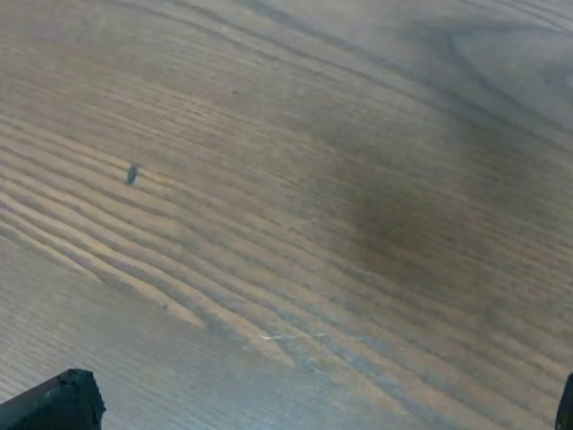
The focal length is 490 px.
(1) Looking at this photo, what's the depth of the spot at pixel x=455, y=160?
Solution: Maybe 12.5 in.
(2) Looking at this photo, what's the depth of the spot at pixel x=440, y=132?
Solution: Maybe 12.8 in.
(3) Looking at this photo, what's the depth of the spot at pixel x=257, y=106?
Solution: Maybe 13.7 in.
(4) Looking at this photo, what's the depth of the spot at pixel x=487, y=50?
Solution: Maybe 13.4 in.
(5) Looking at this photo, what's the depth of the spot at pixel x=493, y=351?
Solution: Maybe 10.8 in.
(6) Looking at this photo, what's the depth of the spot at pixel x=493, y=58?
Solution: Maybe 13.3 in.
